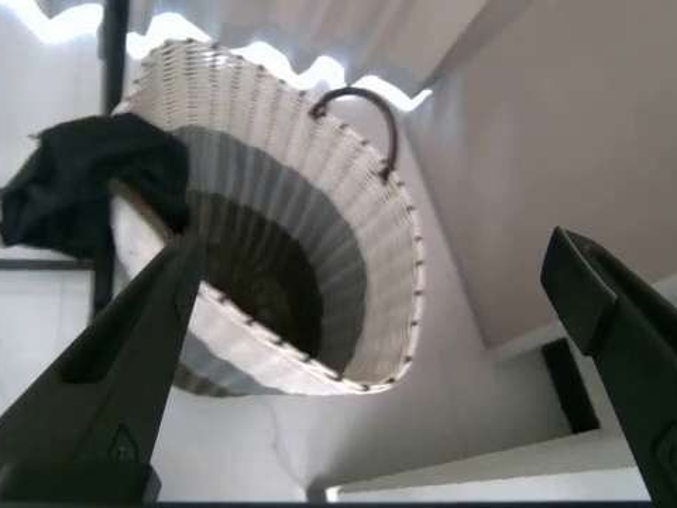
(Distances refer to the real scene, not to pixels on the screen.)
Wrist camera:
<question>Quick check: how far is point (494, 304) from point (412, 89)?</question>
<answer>approx. 68 centimeters</answer>
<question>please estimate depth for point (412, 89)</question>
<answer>approx. 138 centimeters</answer>
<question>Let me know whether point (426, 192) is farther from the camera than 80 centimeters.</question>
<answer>yes</answer>
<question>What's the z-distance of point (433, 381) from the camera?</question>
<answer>approx. 107 centimeters</answer>
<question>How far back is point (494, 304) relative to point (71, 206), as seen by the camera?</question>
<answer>approx. 69 centimeters</answer>
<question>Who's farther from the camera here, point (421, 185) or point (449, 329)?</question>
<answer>point (421, 185)</answer>
